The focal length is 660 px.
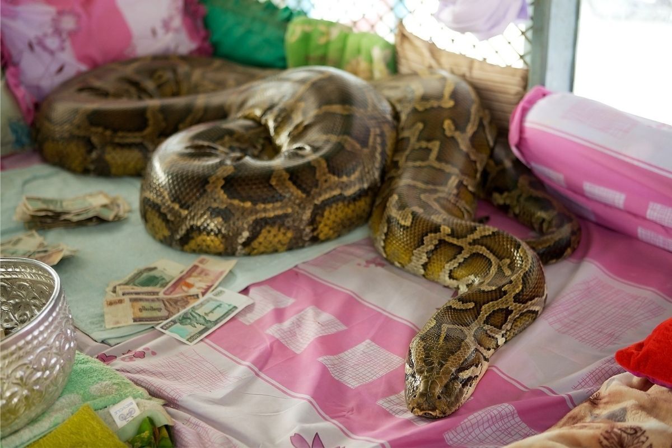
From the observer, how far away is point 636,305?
108 inches

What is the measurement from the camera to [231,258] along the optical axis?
3.24m

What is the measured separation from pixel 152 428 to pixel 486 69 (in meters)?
2.68

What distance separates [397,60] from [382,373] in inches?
94.3

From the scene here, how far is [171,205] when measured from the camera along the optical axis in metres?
3.19

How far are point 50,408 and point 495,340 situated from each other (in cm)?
160

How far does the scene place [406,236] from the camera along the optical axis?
3.03 metres

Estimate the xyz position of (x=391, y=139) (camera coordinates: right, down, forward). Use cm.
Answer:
(30, -46, 361)

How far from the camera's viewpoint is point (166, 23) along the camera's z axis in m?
4.89

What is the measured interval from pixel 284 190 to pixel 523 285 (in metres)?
1.18

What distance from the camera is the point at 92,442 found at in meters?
2.04

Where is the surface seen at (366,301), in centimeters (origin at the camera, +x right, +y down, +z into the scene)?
(13, 34, 290)

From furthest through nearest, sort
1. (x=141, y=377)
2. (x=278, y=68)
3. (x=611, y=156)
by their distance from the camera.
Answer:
(x=278, y=68)
(x=611, y=156)
(x=141, y=377)

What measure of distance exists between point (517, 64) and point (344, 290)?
174 cm

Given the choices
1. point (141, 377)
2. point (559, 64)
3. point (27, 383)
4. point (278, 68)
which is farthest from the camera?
point (278, 68)

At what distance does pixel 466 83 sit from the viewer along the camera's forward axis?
3.78 metres

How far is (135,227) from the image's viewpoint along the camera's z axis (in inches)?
141

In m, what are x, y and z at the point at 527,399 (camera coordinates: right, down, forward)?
(0.64, 0.59, 2.21)

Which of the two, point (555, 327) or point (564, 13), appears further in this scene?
point (564, 13)

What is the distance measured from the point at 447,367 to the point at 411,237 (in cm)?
87

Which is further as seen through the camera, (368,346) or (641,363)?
(368,346)

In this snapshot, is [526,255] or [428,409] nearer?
[428,409]

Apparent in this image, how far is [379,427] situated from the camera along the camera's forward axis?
7.18 feet
